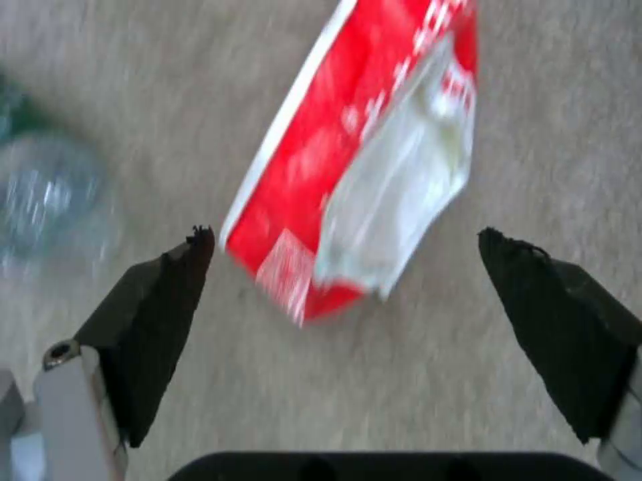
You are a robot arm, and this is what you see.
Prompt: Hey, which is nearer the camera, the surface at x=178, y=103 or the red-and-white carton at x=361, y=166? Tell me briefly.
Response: I'd say the red-and-white carton at x=361, y=166.

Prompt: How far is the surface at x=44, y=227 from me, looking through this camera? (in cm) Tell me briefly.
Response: About 16.4 cm.

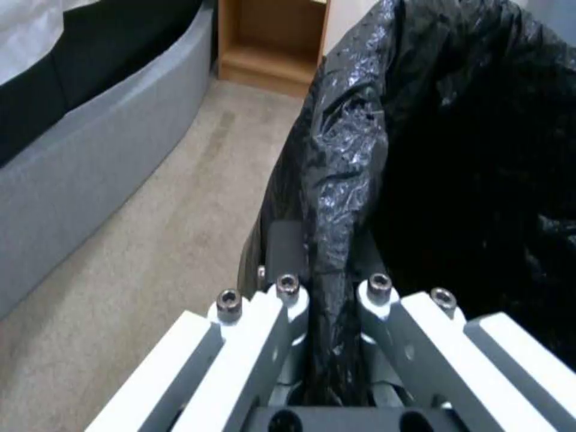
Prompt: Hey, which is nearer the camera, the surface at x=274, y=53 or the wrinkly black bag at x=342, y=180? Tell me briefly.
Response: I'd say the wrinkly black bag at x=342, y=180.

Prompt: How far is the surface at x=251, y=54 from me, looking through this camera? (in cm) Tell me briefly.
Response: About 120.4 cm.

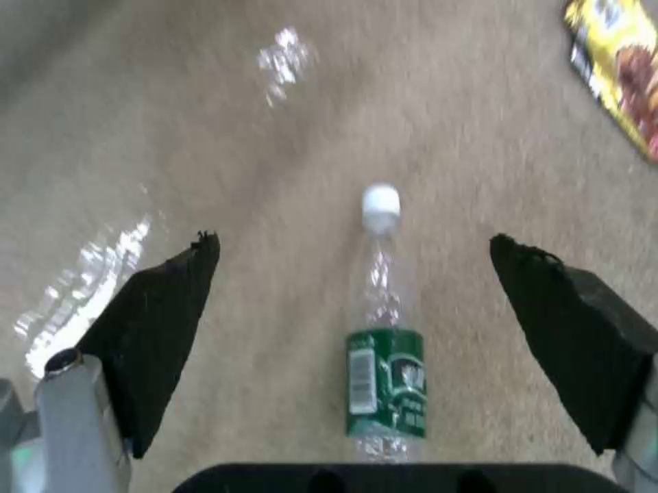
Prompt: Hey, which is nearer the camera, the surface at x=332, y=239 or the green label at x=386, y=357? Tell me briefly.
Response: I'd say the green label at x=386, y=357.

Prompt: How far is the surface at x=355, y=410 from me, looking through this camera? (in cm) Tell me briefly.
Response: About 21.4 cm.

